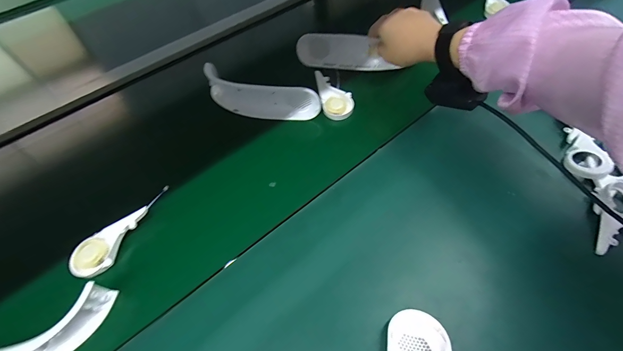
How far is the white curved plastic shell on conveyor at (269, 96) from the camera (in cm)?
46.4
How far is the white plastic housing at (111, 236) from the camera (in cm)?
35.0
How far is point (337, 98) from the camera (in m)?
0.46
